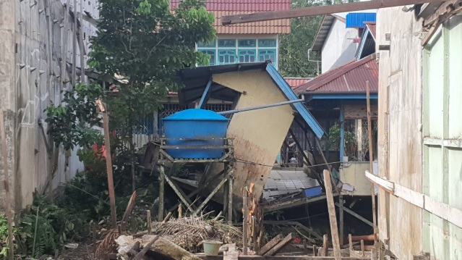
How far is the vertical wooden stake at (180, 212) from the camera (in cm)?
1056.2
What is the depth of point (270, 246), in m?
7.082
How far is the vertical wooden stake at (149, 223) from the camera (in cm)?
885.9
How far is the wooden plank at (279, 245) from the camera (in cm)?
687.9
